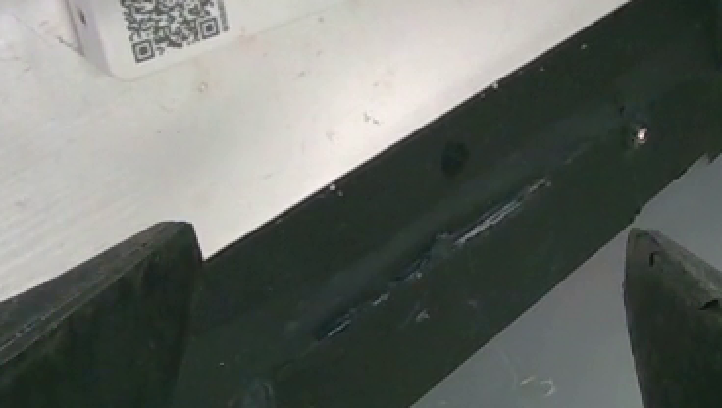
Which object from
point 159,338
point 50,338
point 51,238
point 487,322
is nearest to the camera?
point 50,338

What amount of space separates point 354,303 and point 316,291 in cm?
2.3

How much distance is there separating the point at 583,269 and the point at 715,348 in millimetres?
362

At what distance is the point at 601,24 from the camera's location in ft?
1.254

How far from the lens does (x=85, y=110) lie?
0.818 ft

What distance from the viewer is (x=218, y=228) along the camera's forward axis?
0.295 metres

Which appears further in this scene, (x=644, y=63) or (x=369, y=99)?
(x=644, y=63)

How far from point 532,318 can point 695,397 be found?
0.339 metres

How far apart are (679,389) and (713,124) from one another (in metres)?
0.410

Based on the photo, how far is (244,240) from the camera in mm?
304

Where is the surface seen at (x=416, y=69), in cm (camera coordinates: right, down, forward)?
(2.2, -5.2, 32.2)

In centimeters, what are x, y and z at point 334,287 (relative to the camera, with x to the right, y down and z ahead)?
(-0.9, 3.2, 34.0)

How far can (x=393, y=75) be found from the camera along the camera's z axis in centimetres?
31.7

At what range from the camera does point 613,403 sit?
53.9 centimetres

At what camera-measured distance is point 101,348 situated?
11.3cm

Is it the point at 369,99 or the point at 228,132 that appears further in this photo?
the point at 369,99

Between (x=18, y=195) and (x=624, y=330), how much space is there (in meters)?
0.377

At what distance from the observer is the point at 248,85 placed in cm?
28.0

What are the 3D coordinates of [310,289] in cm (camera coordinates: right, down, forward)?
(-1.8, 3.2, 33.2)

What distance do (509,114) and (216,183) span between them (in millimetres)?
141

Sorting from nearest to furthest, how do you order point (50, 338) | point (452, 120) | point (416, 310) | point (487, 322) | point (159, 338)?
point (50, 338)
point (159, 338)
point (452, 120)
point (416, 310)
point (487, 322)

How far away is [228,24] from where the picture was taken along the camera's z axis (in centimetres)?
24.2

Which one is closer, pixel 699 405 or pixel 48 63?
pixel 699 405
